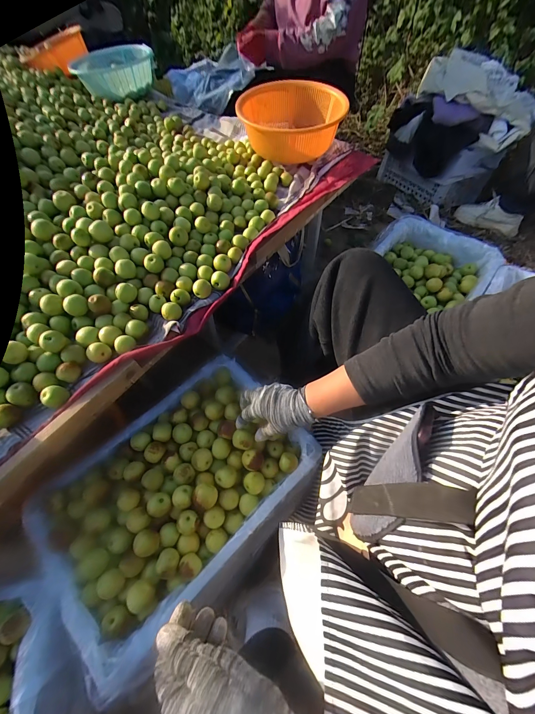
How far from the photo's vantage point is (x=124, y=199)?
1.750 ft

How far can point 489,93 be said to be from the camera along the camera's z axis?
103.1cm

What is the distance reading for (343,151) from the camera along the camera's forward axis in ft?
2.392

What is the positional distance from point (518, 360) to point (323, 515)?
0.317 m

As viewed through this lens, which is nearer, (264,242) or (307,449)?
(307,449)

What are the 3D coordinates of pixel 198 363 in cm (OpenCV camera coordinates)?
(-20.3, 1.9, 83.5)

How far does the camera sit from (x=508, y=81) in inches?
42.38

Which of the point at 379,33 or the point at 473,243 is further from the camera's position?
the point at 379,33

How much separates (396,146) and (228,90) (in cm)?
77.8

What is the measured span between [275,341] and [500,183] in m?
1.224

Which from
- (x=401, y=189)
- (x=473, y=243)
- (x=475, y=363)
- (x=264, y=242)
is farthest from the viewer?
(x=401, y=189)

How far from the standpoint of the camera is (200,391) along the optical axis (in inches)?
21.89

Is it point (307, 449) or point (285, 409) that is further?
point (307, 449)

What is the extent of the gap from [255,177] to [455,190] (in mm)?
1079

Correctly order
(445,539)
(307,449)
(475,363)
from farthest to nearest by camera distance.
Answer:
1. (307,449)
2. (475,363)
3. (445,539)

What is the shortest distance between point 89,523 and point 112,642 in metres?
0.151

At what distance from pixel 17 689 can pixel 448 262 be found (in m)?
1.165

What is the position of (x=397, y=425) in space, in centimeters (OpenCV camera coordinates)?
(17.3, 9.0, 37.5)

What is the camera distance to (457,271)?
2.621 feet

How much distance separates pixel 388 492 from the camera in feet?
0.958

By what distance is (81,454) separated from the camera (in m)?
0.576

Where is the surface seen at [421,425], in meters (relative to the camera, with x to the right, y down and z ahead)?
(0.161, 0.071, 0.296)

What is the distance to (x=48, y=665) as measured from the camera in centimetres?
35.9
